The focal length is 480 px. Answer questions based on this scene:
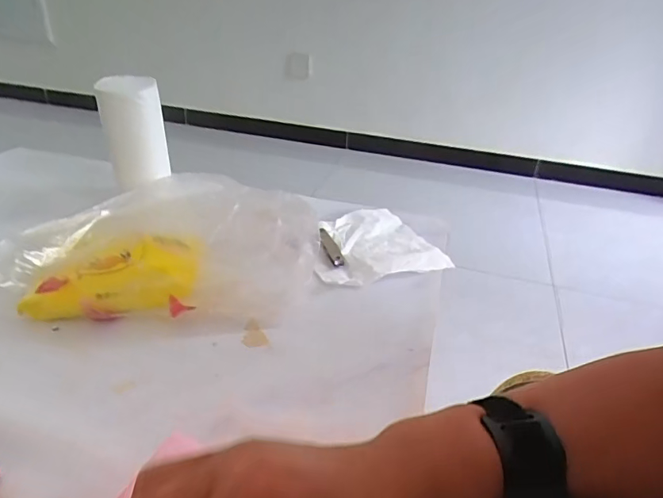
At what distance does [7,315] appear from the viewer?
16.75 inches

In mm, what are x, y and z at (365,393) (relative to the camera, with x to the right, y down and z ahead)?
(27, 114, 376)

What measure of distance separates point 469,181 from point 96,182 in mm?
1001

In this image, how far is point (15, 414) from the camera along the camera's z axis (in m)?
0.34

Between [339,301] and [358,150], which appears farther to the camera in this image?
[358,150]

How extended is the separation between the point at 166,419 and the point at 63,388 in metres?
0.09

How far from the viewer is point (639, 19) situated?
1022 millimetres

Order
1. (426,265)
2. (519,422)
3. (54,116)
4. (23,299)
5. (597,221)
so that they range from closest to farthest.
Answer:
(519,422) < (23,299) < (426,265) < (597,221) < (54,116)

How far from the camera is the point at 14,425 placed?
335 millimetres

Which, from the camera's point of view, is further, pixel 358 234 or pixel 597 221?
pixel 597 221

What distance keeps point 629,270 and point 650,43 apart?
52.8 cm

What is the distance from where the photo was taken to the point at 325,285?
1.595ft

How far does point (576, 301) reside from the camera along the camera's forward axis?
3.637 ft

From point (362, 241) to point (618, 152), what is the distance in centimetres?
99.3

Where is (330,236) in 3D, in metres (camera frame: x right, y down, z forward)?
(-0.001, -0.014, 0.537)

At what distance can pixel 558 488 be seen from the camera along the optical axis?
247 mm

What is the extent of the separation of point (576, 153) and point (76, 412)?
1.21 m

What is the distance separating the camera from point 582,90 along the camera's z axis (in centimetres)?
107.2

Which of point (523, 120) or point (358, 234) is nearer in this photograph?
point (358, 234)

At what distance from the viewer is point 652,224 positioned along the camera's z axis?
4.072 ft

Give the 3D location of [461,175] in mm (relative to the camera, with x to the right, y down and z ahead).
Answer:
(368, -207, 1351)

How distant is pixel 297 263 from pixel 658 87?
1.19m

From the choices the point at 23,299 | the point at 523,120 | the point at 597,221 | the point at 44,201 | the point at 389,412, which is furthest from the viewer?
the point at 597,221
